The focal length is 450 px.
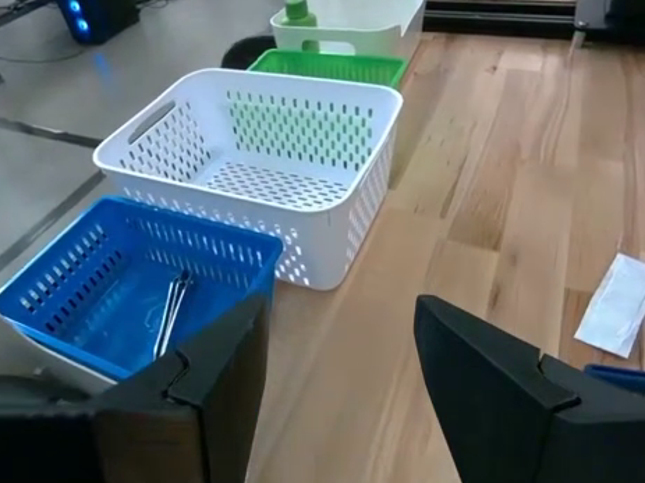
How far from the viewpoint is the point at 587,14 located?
542 mm

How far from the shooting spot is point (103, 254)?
1.069 ft

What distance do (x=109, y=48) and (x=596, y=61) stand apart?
10.634 ft

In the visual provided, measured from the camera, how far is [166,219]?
0.307m

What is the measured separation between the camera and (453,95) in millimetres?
488

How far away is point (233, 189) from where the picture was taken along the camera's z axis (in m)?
0.401

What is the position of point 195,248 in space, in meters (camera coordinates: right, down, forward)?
(-0.090, 0.005, 0.315)

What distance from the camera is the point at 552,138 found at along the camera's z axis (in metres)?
0.420

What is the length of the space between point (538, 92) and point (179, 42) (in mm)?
2976

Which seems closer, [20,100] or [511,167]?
[511,167]

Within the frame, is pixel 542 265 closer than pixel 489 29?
Yes

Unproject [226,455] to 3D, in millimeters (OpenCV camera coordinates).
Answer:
(-15, 34, 70)

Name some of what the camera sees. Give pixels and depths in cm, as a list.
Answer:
- green bottle (297, 10): 46.1 cm

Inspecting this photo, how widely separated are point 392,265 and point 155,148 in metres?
0.212

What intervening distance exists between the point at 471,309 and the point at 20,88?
323.2 cm

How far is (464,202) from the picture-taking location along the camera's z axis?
371 millimetres

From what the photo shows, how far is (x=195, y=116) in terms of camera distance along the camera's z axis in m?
0.401

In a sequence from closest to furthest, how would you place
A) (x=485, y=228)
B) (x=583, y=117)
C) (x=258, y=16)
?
(x=485, y=228) → (x=583, y=117) → (x=258, y=16)
